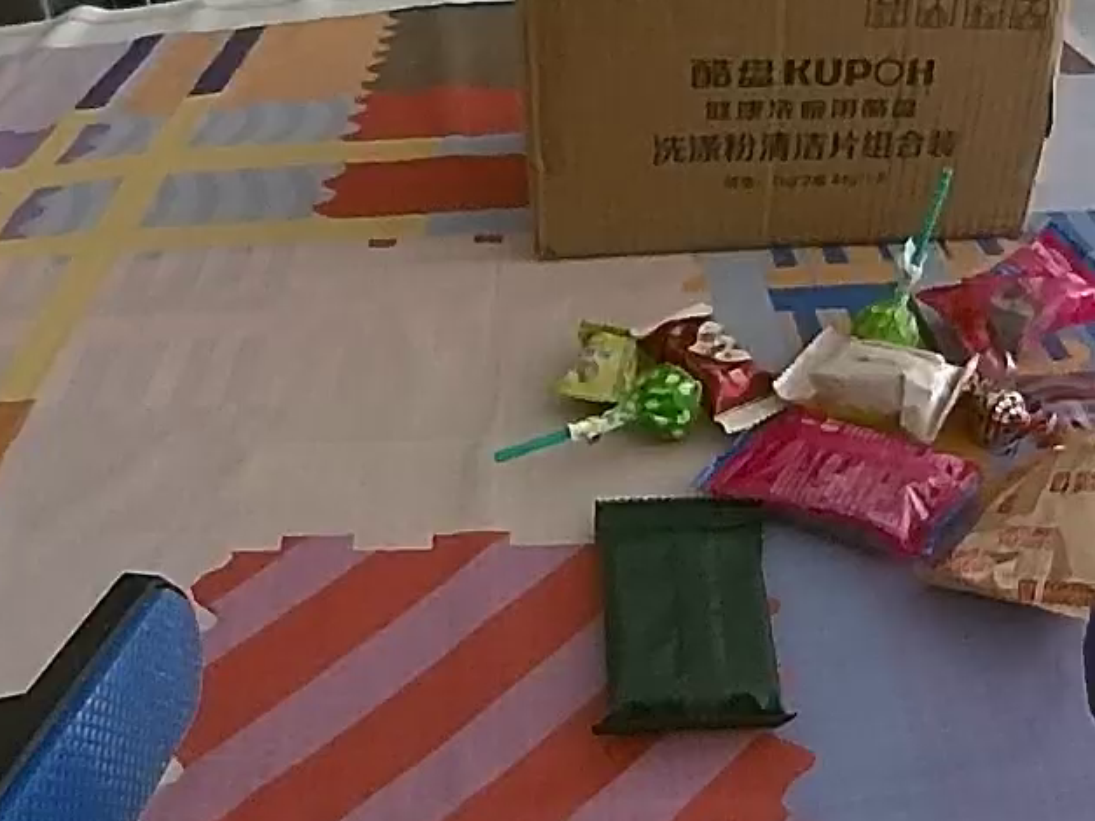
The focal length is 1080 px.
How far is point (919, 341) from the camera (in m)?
0.423
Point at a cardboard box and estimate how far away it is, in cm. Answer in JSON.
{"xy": [757, 48], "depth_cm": 42.3}
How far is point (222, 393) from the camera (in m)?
0.399
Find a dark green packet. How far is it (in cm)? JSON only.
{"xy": [688, 615], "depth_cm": 29.9}
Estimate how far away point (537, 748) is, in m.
0.269
